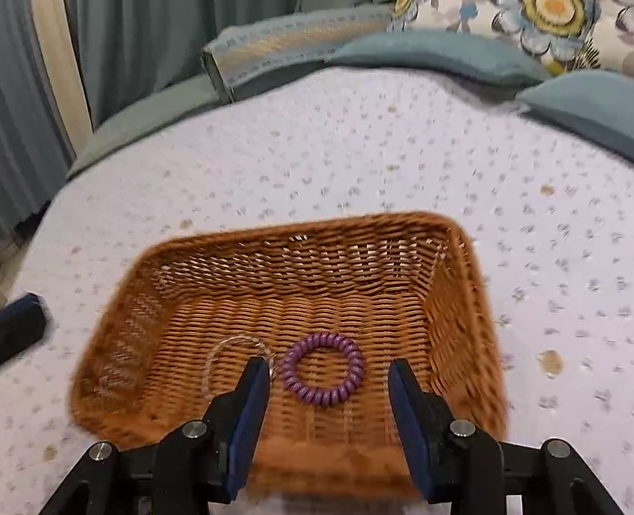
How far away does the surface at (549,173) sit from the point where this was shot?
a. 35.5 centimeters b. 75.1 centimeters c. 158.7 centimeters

a.

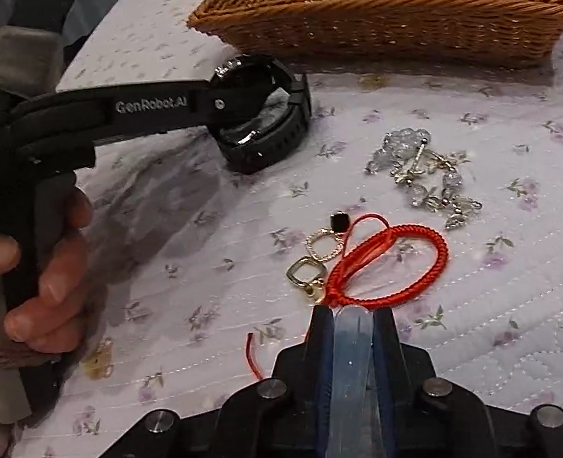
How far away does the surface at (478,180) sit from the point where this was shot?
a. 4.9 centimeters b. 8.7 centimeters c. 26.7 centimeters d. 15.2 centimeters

d.

